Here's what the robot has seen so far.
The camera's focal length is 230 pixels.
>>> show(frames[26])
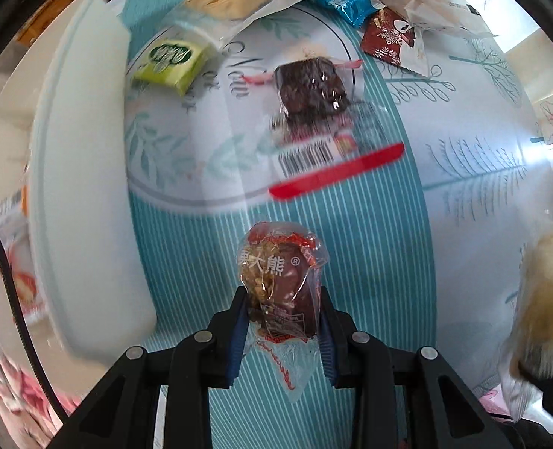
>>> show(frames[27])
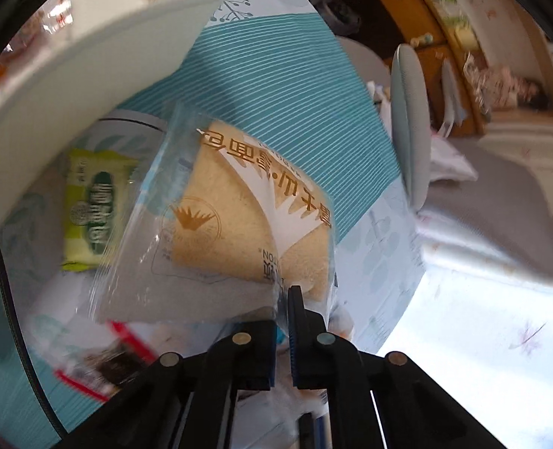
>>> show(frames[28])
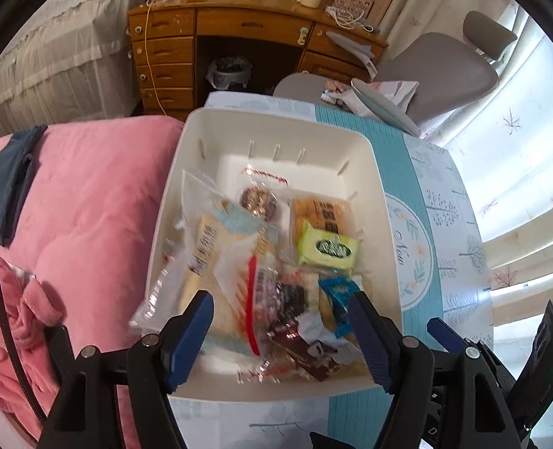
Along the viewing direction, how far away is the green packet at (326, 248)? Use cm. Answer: ~23.5 cm
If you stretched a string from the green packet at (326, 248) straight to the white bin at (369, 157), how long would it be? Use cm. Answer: ~14.8 cm
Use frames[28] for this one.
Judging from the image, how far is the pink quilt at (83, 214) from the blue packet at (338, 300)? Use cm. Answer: ~51.0 cm
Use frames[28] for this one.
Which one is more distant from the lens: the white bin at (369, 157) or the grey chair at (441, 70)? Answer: the grey chair
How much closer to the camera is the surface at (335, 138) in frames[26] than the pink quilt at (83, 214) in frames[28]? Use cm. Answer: 24.1 cm
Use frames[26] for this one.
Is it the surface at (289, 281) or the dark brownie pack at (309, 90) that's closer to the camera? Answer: the surface at (289, 281)
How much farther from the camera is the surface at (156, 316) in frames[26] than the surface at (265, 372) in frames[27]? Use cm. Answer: 7.4 cm
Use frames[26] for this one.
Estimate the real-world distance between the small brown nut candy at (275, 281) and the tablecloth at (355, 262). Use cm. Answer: ~6.0 cm
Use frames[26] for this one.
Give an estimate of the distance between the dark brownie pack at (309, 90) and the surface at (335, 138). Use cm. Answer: ~3.3 cm
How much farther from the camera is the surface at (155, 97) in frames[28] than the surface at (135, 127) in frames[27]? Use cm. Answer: 89.5 cm
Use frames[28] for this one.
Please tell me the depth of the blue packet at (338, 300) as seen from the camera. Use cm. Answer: ~21.4 cm
